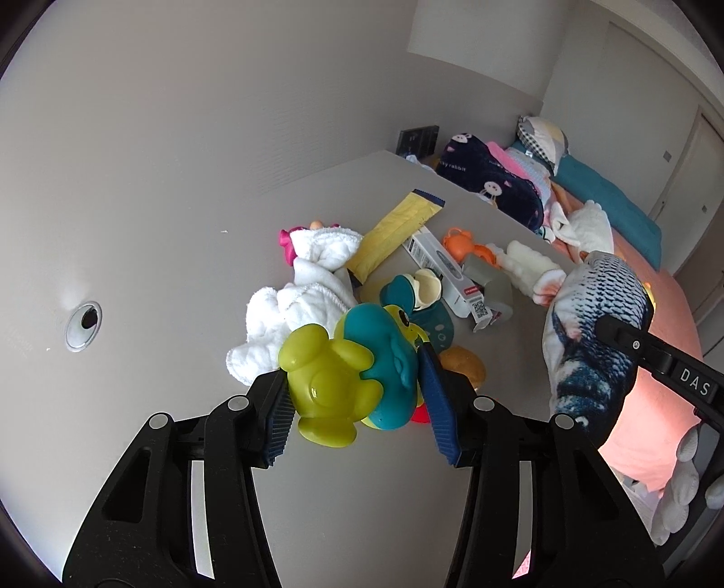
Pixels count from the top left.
shallower of pixel column 500, row 217 and pixel column 571, row 133:
pixel column 500, row 217
orange toy pixel:
column 459, row 242
distance camera to the white carton (centimetres):
28
pixel of the white cloth:
column 299, row 308
pixel column 371, row 396 observed depth (centimetres):
9
